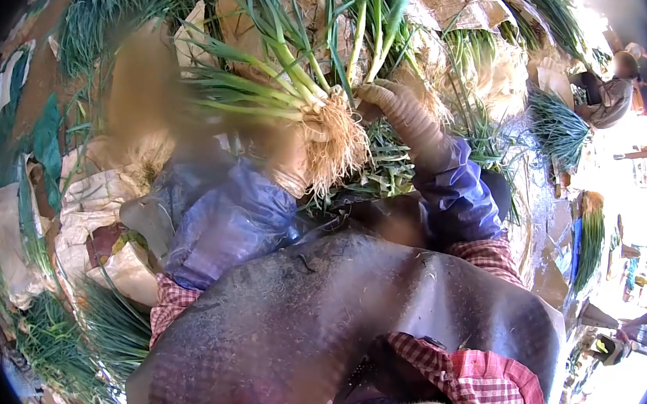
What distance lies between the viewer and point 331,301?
0.701ft

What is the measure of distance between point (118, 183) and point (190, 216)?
0.691 meters

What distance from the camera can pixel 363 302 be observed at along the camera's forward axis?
0.219 metres

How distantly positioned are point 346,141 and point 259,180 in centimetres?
11.9

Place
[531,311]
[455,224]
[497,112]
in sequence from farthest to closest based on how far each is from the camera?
[497,112], [455,224], [531,311]

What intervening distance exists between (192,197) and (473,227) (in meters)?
0.420

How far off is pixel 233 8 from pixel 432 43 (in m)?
0.553

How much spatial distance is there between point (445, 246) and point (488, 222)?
0.281 ft

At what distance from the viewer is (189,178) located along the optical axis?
1.048ft

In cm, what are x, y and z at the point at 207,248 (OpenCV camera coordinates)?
(-14.7, 5.9, 27.6)

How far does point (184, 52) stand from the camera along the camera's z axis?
0.525 m

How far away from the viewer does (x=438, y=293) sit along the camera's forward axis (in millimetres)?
190

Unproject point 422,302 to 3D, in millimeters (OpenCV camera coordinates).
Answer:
(82, 84, 174)

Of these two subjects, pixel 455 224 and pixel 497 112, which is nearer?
pixel 455 224

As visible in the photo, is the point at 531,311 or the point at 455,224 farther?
the point at 455,224

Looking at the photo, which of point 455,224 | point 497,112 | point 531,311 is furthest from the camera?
point 497,112

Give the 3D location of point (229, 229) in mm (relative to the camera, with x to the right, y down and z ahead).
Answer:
(-117, 35, 282)

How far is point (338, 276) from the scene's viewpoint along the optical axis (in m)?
0.240

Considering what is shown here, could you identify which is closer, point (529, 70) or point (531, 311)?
point (531, 311)

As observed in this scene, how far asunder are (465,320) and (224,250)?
10.87 inches

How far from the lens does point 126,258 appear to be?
0.574m

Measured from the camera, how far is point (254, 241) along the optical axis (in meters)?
0.294

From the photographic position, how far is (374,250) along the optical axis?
0.923 feet
